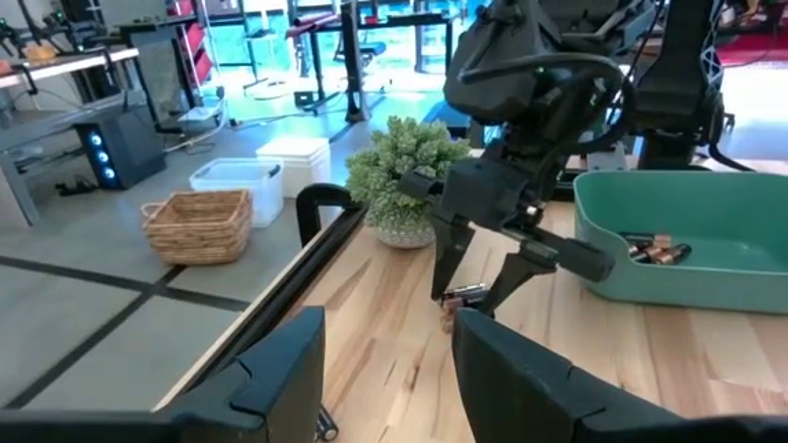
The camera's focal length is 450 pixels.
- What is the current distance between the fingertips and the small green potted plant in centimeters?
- Approximately 38.9 cm.
